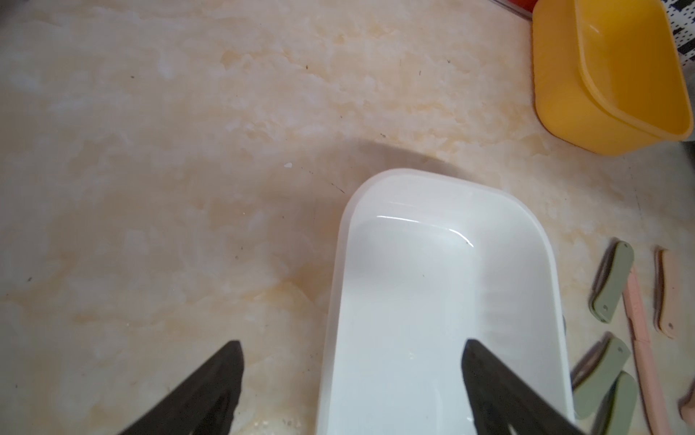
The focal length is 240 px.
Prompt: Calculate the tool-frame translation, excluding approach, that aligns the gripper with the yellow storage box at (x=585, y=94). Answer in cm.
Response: 24.5 cm right / 7.9 cm up

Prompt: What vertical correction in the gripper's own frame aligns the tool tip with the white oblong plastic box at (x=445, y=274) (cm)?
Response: 6.1 cm down

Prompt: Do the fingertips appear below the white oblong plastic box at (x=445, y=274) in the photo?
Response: yes

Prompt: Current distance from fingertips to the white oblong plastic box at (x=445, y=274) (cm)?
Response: about 15.9 cm

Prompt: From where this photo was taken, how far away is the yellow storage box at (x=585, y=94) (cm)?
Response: about 25.3 cm

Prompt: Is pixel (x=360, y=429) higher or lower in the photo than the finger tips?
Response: lower

